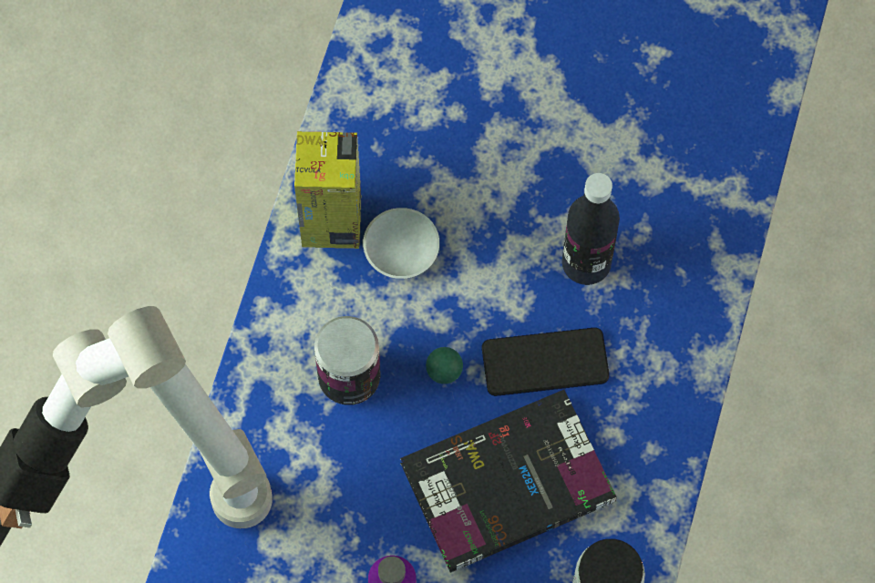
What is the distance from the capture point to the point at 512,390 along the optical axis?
9.703ft

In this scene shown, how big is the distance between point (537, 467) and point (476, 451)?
7.4 centimetres

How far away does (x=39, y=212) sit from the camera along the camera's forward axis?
402.7 cm

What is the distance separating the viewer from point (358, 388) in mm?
2905

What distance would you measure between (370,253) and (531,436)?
0.300 m

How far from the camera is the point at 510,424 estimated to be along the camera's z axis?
9.612ft

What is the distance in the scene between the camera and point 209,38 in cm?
414.1

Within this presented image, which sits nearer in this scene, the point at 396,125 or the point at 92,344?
the point at 92,344

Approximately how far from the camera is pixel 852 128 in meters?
4.086

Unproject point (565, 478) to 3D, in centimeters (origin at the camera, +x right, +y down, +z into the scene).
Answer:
(14.9, 21.7, 290.6)

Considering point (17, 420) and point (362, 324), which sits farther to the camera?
point (17, 420)

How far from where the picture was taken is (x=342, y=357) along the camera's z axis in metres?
2.864

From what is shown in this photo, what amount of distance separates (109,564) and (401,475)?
102.0 cm

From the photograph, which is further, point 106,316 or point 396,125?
point 106,316

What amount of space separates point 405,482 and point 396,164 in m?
0.406

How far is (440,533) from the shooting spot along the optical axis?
2.882m

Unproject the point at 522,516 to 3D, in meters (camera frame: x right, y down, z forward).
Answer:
(0.098, 0.260, 2.889)

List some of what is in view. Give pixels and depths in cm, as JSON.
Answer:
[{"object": "bottle", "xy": [591, 232], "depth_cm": 287.6}, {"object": "book", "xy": [508, 480], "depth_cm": 290.5}]
